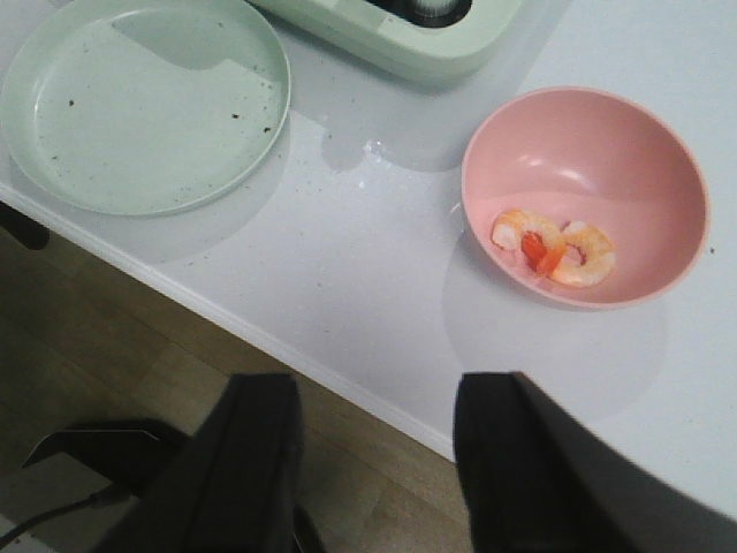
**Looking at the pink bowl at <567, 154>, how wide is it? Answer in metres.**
Maybe 0.132 m.

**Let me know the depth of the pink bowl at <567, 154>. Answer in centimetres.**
36.1 cm from the camera.

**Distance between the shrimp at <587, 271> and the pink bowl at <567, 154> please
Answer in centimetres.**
About 7.6 cm apart.

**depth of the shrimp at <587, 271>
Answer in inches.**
Around 13.4 in.

